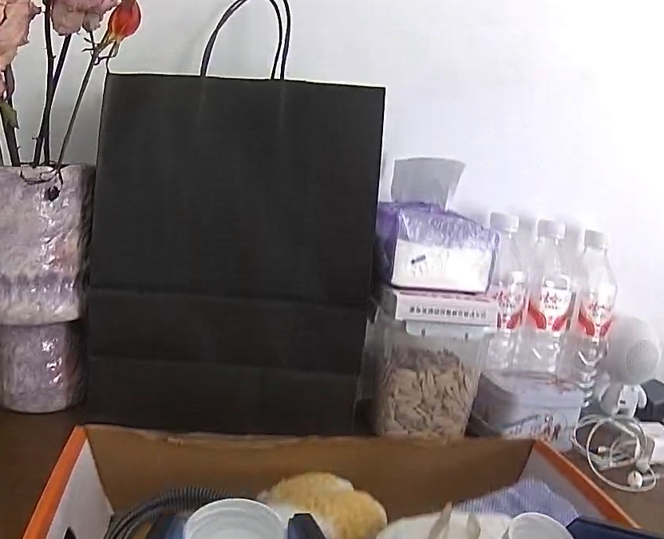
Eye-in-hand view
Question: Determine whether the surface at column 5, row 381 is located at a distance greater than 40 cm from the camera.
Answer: Yes

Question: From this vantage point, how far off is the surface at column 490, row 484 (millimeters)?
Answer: 414 mm

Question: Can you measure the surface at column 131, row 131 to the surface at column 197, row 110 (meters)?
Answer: 0.062 m

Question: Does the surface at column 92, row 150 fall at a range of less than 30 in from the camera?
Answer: Yes

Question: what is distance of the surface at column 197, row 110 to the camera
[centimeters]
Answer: 51.5 cm

